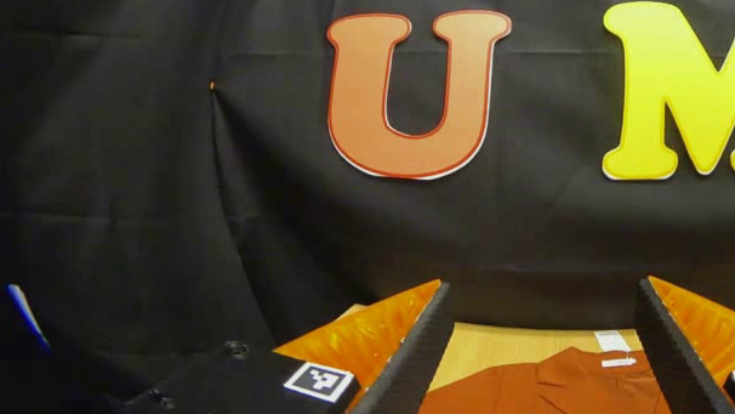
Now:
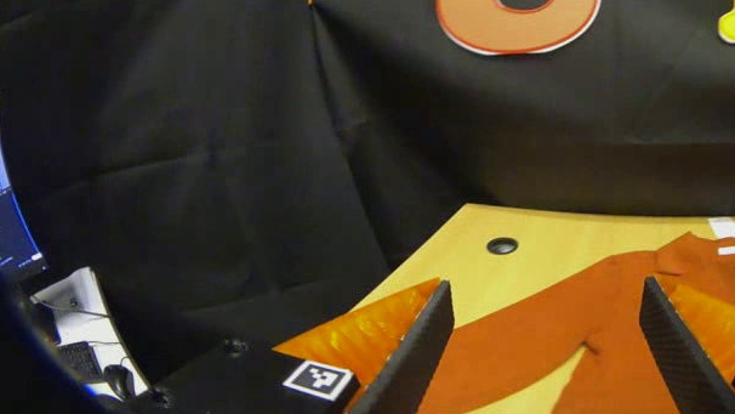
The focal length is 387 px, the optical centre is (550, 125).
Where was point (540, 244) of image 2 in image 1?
hidden
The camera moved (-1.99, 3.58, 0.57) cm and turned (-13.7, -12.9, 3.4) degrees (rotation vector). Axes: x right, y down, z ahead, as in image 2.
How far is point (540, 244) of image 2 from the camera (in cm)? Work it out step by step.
In image 1: hidden, so can't triangulate
Depth ≈ 25.6 cm
